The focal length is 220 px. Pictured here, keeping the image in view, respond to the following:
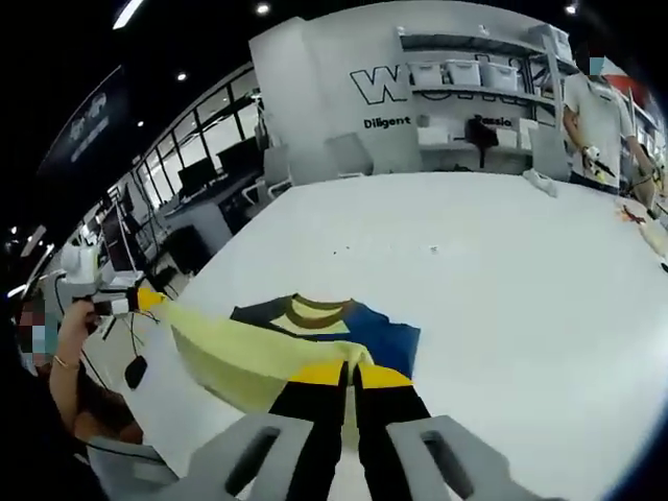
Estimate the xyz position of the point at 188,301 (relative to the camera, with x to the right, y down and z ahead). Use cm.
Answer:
(-45.4, 11.3, 51.0)

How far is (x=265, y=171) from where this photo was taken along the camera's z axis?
6.732ft

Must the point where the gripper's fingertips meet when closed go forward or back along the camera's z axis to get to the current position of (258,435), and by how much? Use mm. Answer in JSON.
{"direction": "back", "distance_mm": 79}

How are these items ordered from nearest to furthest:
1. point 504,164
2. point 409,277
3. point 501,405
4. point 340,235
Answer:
point 501,405 < point 409,277 < point 340,235 < point 504,164

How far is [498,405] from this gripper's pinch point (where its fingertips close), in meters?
0.226

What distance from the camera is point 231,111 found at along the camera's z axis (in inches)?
104.27

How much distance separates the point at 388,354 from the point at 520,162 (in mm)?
2670

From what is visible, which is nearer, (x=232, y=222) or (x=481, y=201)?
(x=481, y=201)

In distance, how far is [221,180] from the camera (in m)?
2.505

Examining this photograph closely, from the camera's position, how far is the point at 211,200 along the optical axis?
1785 millimetres

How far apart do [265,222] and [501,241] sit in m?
0.779

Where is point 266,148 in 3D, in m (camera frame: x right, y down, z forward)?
(-0.912, -1.300, 2.174)

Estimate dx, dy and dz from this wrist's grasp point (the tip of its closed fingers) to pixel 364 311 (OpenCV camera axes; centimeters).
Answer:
(2.0, 2.8, 23.3)

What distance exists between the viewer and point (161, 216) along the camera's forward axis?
3.032 metres

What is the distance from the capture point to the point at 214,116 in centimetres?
273.0

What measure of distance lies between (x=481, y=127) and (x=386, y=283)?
2.012 metres

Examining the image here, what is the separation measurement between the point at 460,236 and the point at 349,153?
165.7 centimetres

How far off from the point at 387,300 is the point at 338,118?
2482mm

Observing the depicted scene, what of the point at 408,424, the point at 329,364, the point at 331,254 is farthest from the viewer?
the point at 331,254

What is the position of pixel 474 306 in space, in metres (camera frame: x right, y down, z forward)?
(0.212, 0.074, 0.316)

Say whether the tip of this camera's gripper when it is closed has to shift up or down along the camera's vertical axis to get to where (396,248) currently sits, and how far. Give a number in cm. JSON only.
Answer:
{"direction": "up", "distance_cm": 8.5}

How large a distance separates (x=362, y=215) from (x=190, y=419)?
67.1 centimetres

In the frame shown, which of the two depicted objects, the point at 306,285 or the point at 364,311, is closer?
the point at 364,311

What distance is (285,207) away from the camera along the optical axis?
887 millimetres

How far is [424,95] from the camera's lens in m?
1.765

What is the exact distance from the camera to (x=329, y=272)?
47.3cm

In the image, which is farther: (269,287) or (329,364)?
(269,287)
